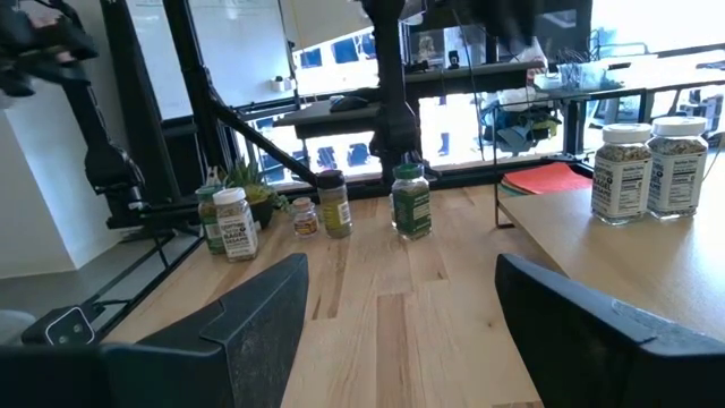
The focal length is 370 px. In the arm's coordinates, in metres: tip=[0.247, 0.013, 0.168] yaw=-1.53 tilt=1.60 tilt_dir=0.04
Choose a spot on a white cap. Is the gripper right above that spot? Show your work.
White cap: at (673, 125)
Where the gripper would land: below the picture
Offset right in the picture ≈ 0.307 m
Offset up in the picture ≈ 0.296 m
Picture right, in the arm's axes = (cos(yaw), sin(yaw)) = (cos(-1.53), sin(-1.53)) = (0.041, -0.999)
Picture up, in the arm's axes = (-sin(yaw), cos(yaw)) = (0.999, 0.041)
Move = offset right × picture right + offset up × picture up = 0.307 × (0.041, -0.999) + 0.296 × (0.999, 0.041) = (0.308, -0.295) m
New position = tip + move = (0.247, 0.013) + (0.308, -0.295) = (0.555, -0.282) m
Length of the move = √(0.308² + (-0.295)²) = 0.426 m
Lined up (within 0.02 m)? 0.426 ≥ 0.02, so no
